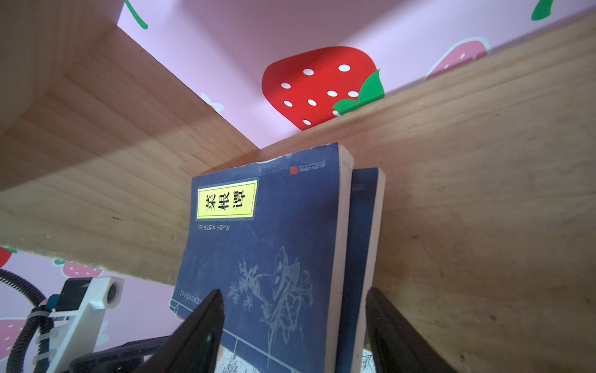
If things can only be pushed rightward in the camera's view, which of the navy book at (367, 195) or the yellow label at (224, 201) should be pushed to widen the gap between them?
the navy book
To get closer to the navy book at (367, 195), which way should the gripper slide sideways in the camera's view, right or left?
right
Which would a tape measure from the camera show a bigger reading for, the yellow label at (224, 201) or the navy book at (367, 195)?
the yellow label
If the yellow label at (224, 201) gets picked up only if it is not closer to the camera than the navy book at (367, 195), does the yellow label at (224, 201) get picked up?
yes
